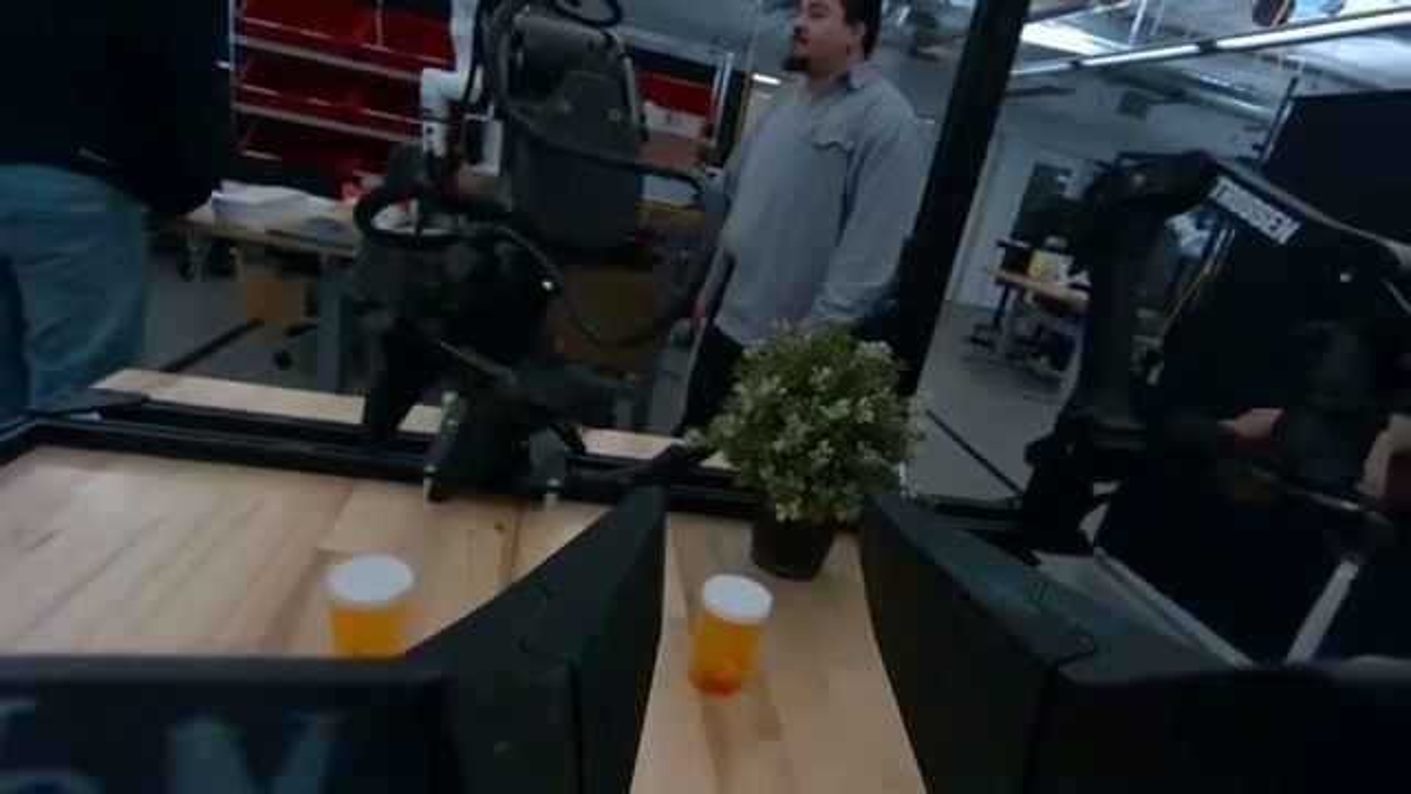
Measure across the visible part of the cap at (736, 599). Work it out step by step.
Physical span ~ 4.5 cm
Opposite edges: (704, 599), (770, 599)
Span in the image = 770 - 704 = 66 px
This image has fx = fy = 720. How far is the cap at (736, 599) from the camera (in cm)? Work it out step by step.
Depth = focal length * physical span / span in the image = 720 * 4.5 / 66 = 49.1 cm
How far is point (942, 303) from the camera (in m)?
0.67
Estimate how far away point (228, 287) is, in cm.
375.1
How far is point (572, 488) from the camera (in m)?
0.68
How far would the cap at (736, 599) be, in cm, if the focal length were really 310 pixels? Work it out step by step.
Depth = focal length * physical span / span in the image = 310 * 4.5 / 66 = 21.1 cm
